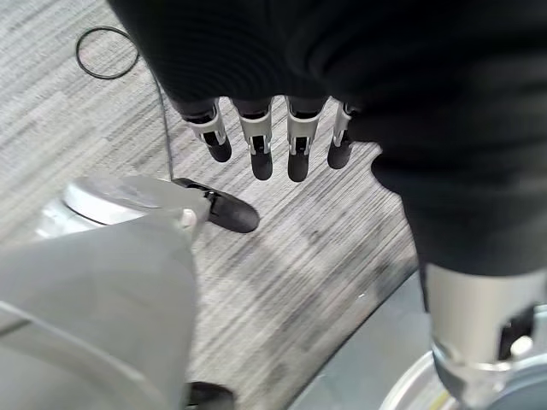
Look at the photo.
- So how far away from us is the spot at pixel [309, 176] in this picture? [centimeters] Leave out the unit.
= 56.6
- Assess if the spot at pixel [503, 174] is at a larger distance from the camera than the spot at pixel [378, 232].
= no
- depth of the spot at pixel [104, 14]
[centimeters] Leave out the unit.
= 50.6
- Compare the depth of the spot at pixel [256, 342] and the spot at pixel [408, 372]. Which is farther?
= spot at pixel [256, 342]
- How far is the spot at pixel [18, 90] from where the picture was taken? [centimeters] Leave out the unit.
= 48.2
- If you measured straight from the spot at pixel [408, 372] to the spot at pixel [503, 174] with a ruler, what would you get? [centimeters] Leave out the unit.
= 43.7
